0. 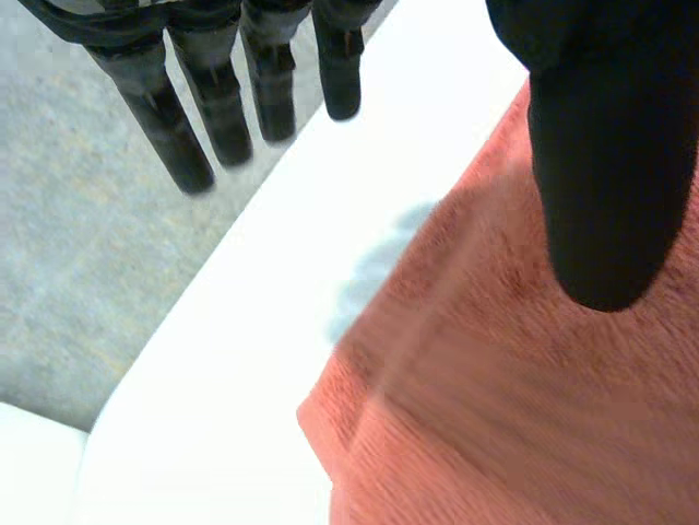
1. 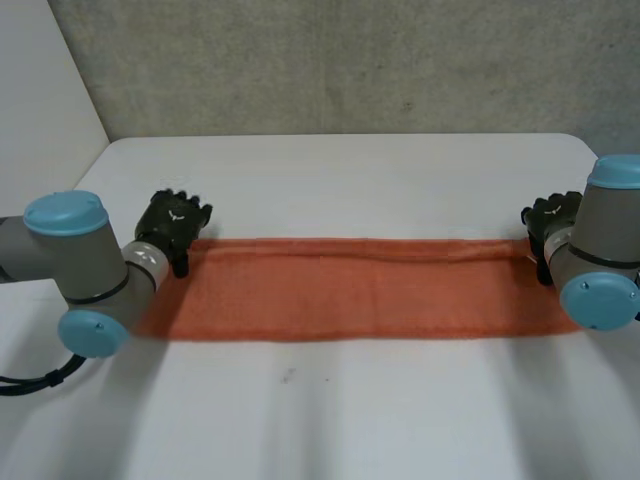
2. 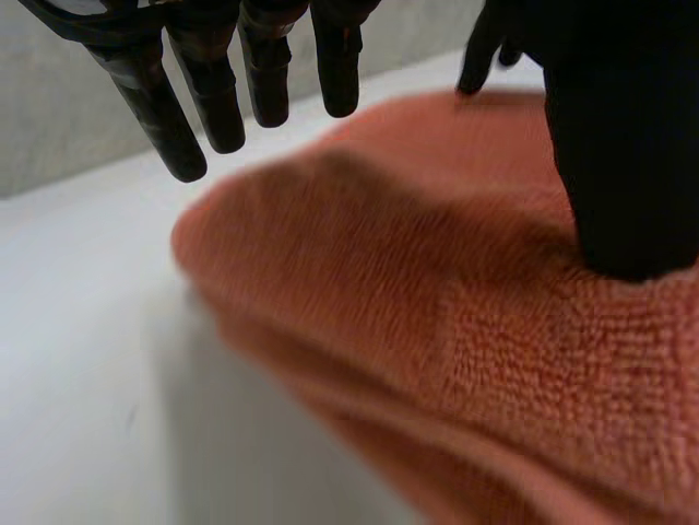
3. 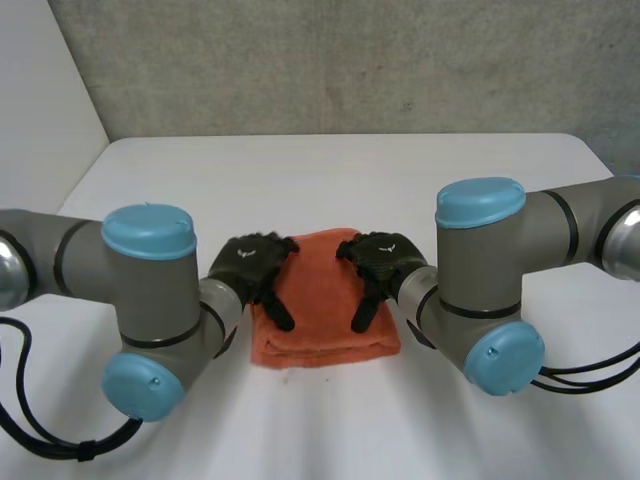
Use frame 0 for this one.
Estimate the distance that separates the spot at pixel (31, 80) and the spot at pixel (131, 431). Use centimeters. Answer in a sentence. distance from the spot at pixel (31, 80) to the spot at pixel (131, 431) is roughly 37.6 cm
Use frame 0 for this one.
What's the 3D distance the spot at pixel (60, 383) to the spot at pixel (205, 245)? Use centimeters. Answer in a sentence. The vector from the spot at pixel (60, 383) to the spot at pixel (205, 245) has a length of 23.8 cm.
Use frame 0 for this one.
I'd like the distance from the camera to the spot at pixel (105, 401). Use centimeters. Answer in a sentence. The scene depth at the spot at pixel (105, 401) is 53.8 cm.
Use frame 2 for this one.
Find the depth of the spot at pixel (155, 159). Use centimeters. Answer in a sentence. Measured from the camera, the spot at pixel (155, 159) is 56.1 cm away.
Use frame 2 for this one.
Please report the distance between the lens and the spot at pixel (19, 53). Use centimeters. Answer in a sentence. The z-distance from the camera to the spot at pixel (19, 53) is 49.2 cm.
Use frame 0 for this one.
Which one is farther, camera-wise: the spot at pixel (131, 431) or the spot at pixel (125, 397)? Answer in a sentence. Of the two, the spot at pixel (131, 431) and the spot at pixel (125, 397), the farther is the spot at pixel (125, 397).
